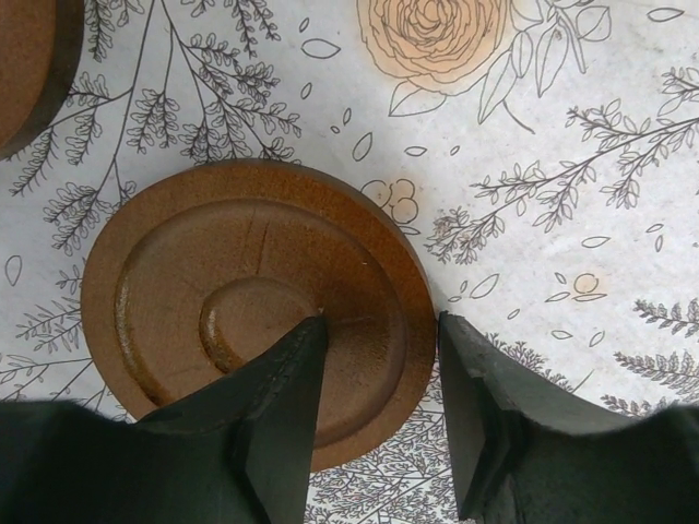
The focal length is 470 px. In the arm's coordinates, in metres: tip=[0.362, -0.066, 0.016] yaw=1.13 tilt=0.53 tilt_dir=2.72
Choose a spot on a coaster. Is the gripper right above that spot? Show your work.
Coaster: pixel (248, 246)
Spot straight below the gripper: (387, 325)
Offset right in the picture: about -0.041 m
Offset up in the picture: about 0.027 m
Picture right, in the arm's axes = (cos(yaw), sin(yaw)) = (cos(1.13), sin(1.13)) = (0.427, 0.904)
Picture up, in the arm's axes = (-sin(yaw), cos(yaw)) = (-0.904, 0.427)
Move = offset right * picture right + offset up * picture up = -0.041 * (0.427, 0.904) + 0.027 * (-0.904, 0.427) = (-0.042, -0.026) m
New position = tip + move = (0.362, -0.066) + (-0.042, -0.026) = (0.320, -0.092) m
Length of the move = sqrt((-0.042)^2 + (-0.026)^2) = 0.049 m
Lined up (within 0.02 m)? 0.049 >= 0.02, so no
